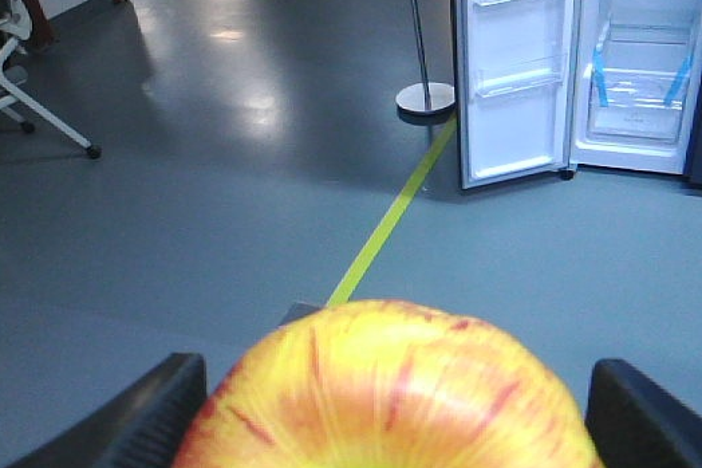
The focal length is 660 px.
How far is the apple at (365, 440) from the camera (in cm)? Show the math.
Real span ≈ 5.8 cm
Endpoints: (184, 440), (590, 440)
Span in pixels = 590 - 184 = 406 px
Distance = focal length * real span / span in pixels = 660 * 5.8 / 406 = 9.4 cm
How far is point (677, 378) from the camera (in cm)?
157.2
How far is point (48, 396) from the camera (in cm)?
173.9
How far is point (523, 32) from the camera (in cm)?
191.1
